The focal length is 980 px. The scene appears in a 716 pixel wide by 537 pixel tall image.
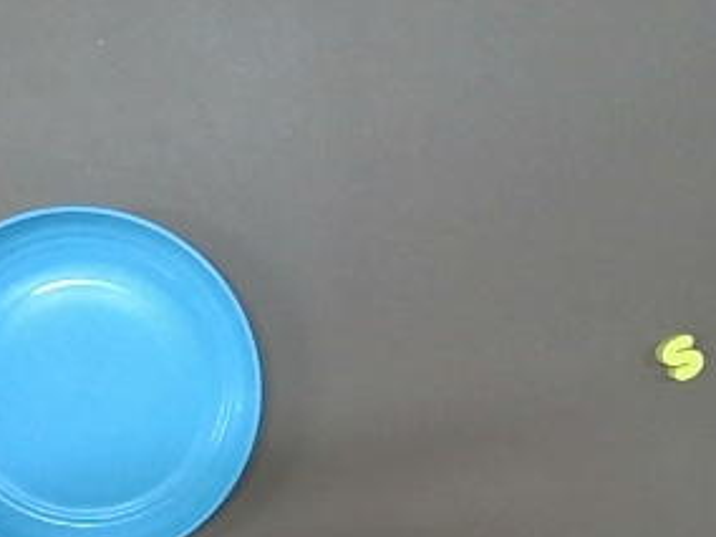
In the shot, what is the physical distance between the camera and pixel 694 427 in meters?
0.581

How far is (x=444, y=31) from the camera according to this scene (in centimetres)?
55.5

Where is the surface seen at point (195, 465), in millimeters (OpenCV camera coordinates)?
(-90, 109, 528)

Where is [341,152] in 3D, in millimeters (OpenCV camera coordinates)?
(-11, -62, 548)

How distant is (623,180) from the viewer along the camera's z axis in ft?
1.872

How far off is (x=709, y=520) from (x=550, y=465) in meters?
0.099

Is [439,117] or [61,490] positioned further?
[439,117]

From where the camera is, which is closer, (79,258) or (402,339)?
(79,258)

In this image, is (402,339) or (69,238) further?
(402,339)

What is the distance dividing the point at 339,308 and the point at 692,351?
0.197 metres

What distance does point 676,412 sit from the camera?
579 millimetres

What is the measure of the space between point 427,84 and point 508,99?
1.75 inches

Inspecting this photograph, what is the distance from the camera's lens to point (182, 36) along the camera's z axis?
534mm

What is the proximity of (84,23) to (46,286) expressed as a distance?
0.142m

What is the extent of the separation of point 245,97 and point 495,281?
170mm

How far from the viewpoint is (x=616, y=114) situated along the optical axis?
1.867 ft

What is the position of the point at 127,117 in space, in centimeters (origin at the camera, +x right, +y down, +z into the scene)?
(-12.6, -8.2, 53.1)

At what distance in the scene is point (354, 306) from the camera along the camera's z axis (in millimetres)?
551

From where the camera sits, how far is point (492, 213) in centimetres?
56.1

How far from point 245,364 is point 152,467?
8.0 centimetres

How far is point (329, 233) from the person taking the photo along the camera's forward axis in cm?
54.8
